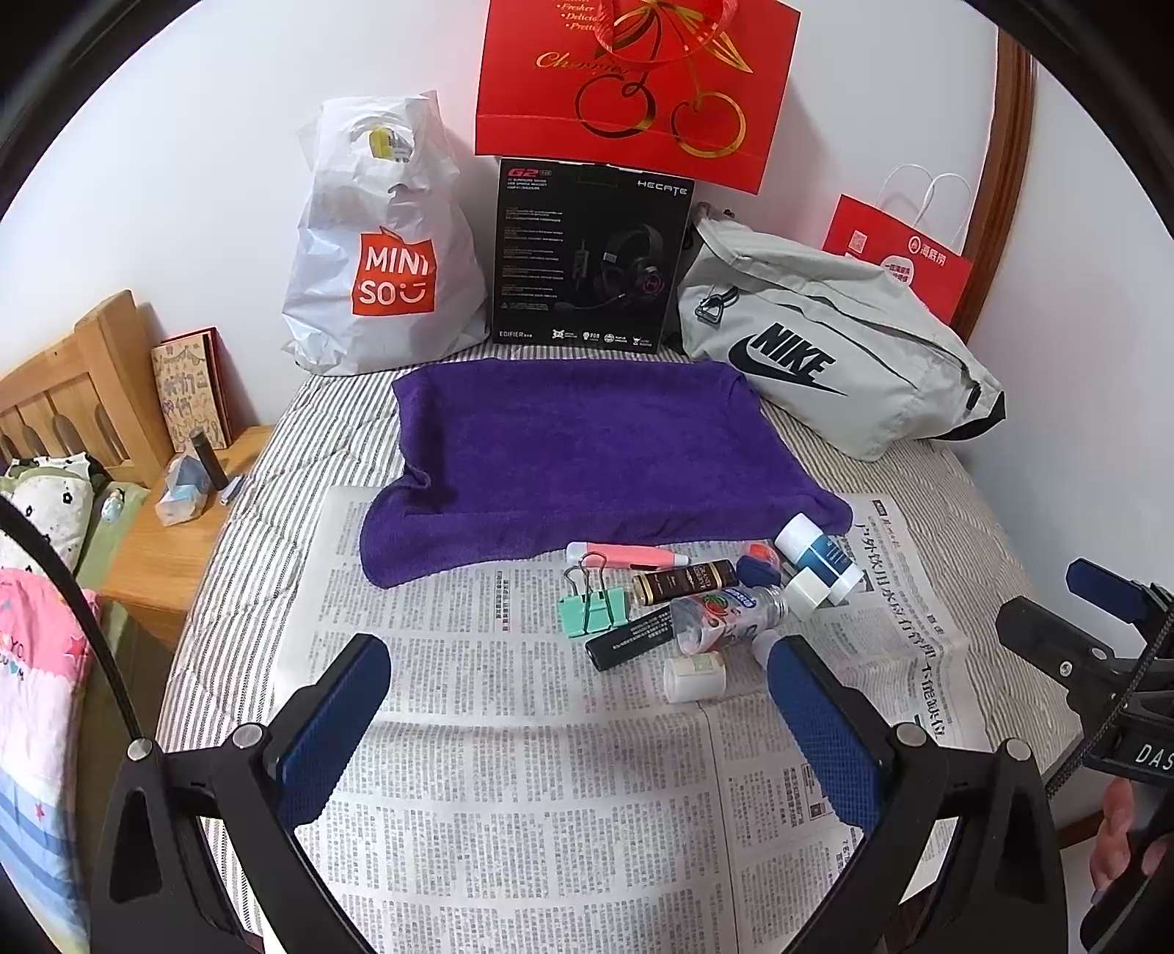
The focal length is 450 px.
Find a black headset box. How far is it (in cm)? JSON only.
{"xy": [588, 240], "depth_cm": 43.1}
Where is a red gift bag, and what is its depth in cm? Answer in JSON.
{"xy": [866, 233], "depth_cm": 41.3}
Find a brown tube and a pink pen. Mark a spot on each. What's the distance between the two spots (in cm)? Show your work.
Brown tube: at (666, 584), depth ≈ 30.8 cm
Pink pen: at (637, 558), depth ≈ 32.1 cm
Offset across the image ≈ 2.6 cm
Depth offset = 32.1 − 30.8 = 1.3 cm
Distance = √(offset across the image² + depth offset²) = √(2.6² + 1.3²) = 2.9 cm
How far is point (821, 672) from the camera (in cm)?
8.6
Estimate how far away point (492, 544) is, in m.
0.311
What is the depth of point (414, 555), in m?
0.298
